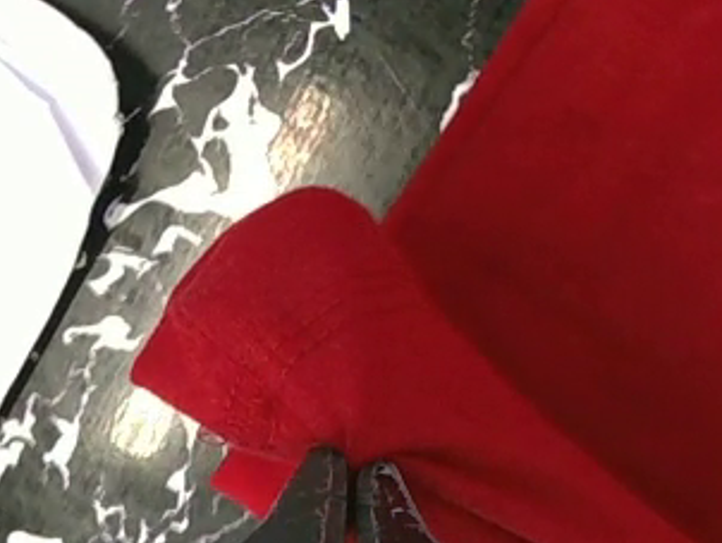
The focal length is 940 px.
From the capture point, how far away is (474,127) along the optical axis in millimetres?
240

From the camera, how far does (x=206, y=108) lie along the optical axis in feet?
0.822

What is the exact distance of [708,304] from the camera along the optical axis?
0.775 feet

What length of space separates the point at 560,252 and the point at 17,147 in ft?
0.481

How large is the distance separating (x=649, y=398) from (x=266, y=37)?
0.136m

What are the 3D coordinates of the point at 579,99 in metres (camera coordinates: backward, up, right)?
(-0.234, 0.042, 0.054)

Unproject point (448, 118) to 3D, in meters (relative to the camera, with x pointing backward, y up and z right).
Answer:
(-0.241, 0.038, 0.022)

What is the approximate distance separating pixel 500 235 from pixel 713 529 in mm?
99

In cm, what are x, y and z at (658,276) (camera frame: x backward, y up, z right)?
(-23.7, -0.1, 7.6)

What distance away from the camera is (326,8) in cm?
24.1

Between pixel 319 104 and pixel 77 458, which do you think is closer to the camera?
pixel 319 104

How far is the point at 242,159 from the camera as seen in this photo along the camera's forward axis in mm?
251

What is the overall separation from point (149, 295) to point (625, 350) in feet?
0.428

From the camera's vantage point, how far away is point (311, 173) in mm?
249

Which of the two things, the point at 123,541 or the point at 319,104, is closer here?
the point at 319,104

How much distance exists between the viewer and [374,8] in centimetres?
23.9

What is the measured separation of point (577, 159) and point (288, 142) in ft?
0.244

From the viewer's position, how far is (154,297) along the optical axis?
0.862 ft

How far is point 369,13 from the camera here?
240 mm

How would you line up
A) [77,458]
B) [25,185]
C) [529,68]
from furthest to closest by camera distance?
[77,458] → [25,185] → [529,68]

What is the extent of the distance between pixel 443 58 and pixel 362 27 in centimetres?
2.2

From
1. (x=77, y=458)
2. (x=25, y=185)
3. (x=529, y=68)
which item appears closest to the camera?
(x=529, y=68)
